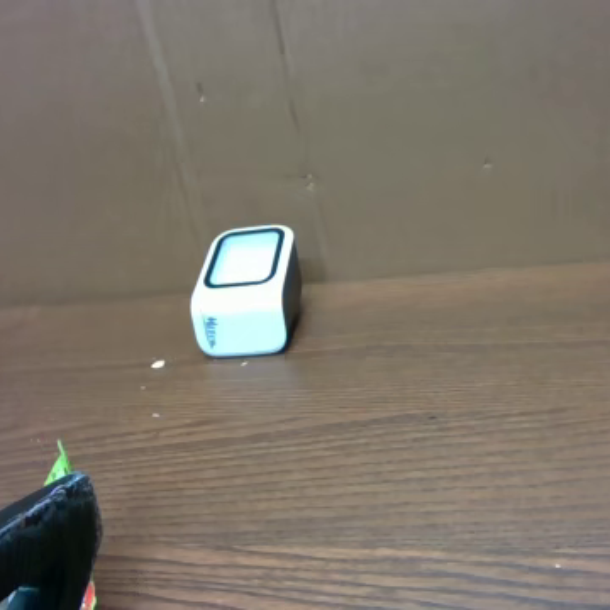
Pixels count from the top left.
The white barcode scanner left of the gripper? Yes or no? yes
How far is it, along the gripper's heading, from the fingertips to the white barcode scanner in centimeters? 38.7 centimeters in the pointing direction.
